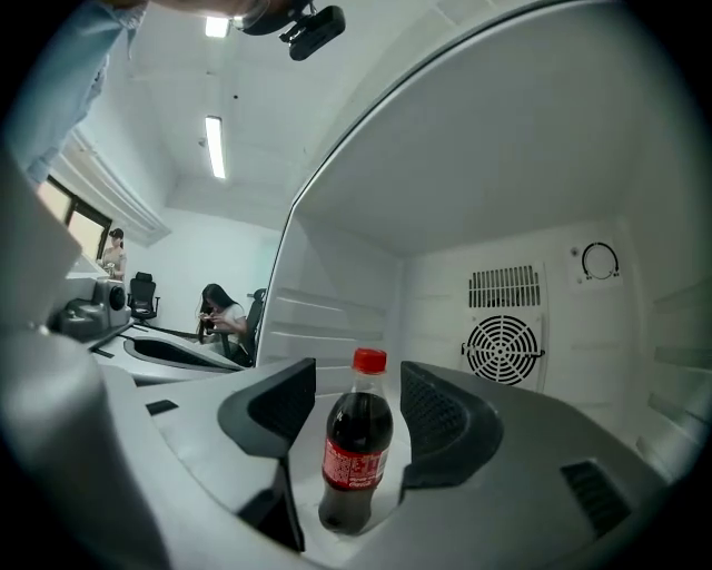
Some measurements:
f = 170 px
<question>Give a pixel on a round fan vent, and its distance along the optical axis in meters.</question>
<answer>column 503, row 350, 0.152 m</answer>
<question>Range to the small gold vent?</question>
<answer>There isn't a small gold vent in this view.</answer>
